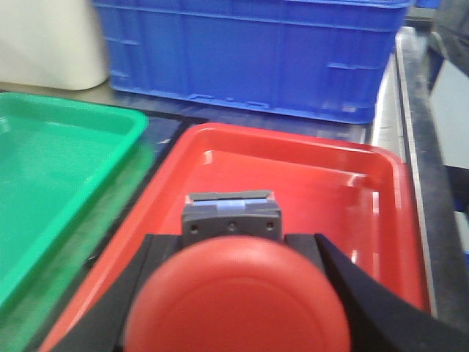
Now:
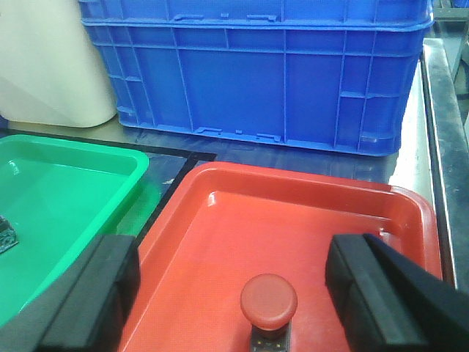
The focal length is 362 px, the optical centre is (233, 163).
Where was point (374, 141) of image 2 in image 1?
[354, 109]
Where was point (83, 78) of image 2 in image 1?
[78, 39]
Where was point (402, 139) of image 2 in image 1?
[376, 111]
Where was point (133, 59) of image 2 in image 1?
[133, 22]
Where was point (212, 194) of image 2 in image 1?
[208, 153]
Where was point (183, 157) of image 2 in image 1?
[177, 120]
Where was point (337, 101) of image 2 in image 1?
[324, 71]
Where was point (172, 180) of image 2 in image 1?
[167, 140]
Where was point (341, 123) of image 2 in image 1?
[326, 93]
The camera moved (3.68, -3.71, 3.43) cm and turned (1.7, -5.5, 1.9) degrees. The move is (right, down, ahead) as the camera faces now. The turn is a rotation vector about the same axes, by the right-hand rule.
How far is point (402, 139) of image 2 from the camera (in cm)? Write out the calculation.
Same point in image 1: (376, 111)
Lens distortion: small
With the camera's turn undone = (376, 111) rotated by (-1.7, 5.5, -1.9) degrees = (415, 114)
Disparity in y = 114 − 139 = -25 px
Pixels from centre = 114 − 163 = -49 px
Depth = (focal length × move down − pixels from centre × move ahead) / disparity = (362 × (-3.71) − (-49) × 3.43) / (-25) = (-1343.02 − (-168.07)) / (-25) = -1174.95 / (-25) = 47.0 cm
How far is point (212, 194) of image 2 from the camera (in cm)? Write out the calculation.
Same point in image 1: (208, 153)
Lens distortion: small
With the camera's turn undone = (208, 153) rotated by (-1.7, 5.5, -1.9) degrees = (243, 164)
Disparity in x = 243 − 212 = 31 px
Pixels from centre = 243 − 233 = 10 px
Depth = (focal length × move right − pixels from centre × move ahead) / disparity = (362 × 3.68 − 10 × 3.43) / 31 = (1332.16 − 34.3) / 31 = 1297.86 / 31 = 41.9 cm
